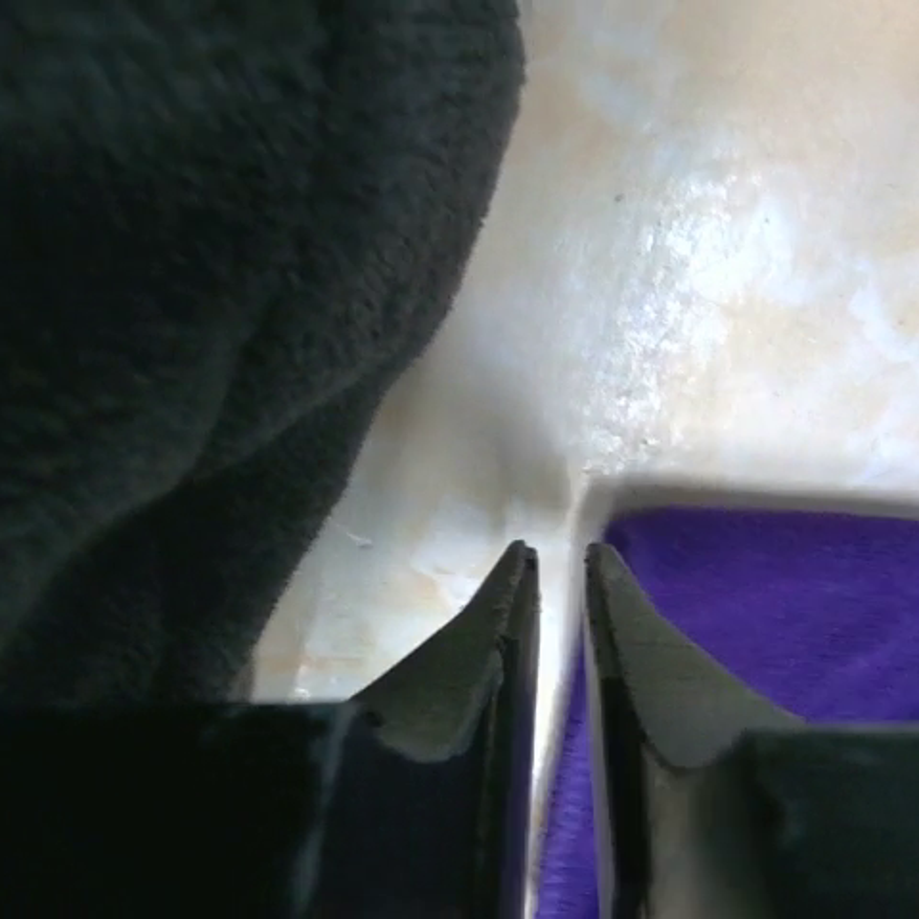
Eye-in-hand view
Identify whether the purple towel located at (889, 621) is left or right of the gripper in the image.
Right!
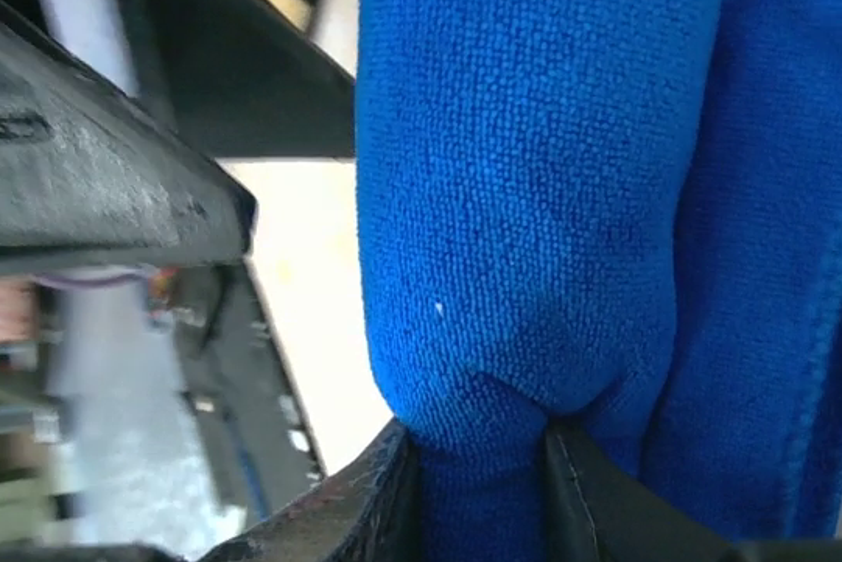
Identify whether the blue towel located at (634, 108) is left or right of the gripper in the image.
Right!
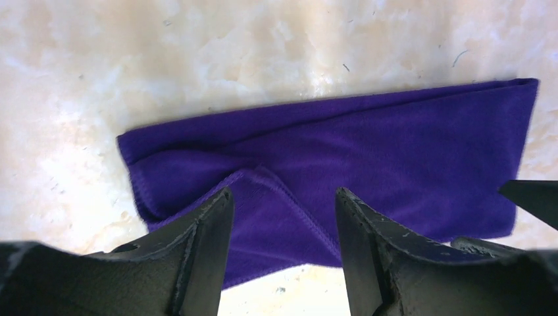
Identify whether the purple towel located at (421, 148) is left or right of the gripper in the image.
Right!
